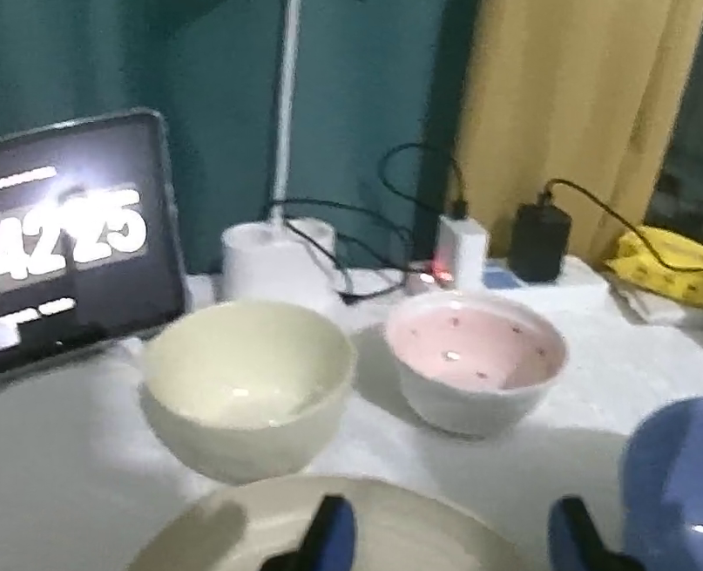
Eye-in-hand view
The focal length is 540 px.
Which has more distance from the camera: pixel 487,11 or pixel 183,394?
pixel 487,11
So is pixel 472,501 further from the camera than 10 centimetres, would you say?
yes
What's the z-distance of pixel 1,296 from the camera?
34.7 centimetres
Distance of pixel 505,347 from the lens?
38.0 centimetres
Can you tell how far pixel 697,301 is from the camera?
46.4 centimetres
